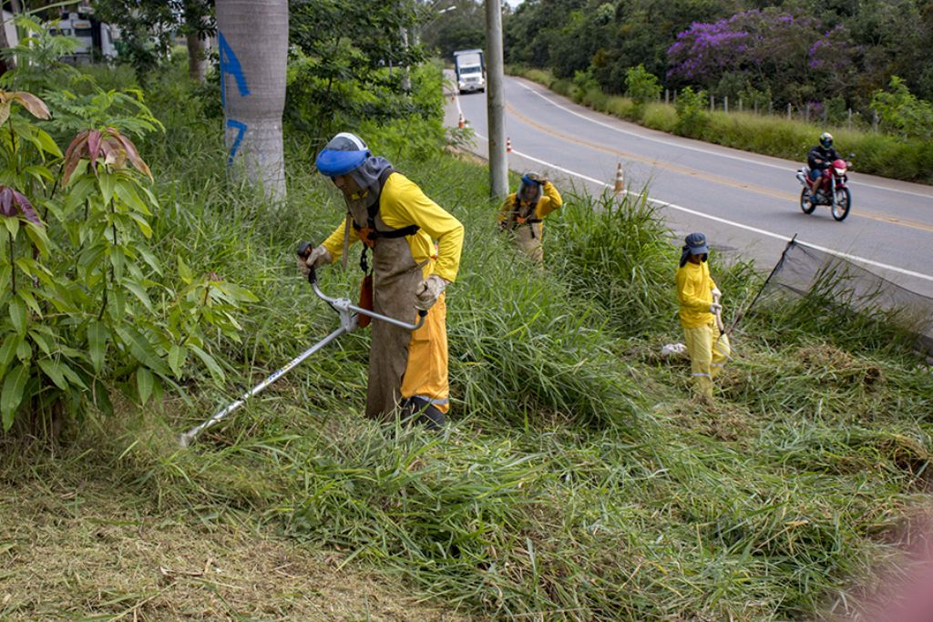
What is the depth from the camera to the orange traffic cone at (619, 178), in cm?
1023.8
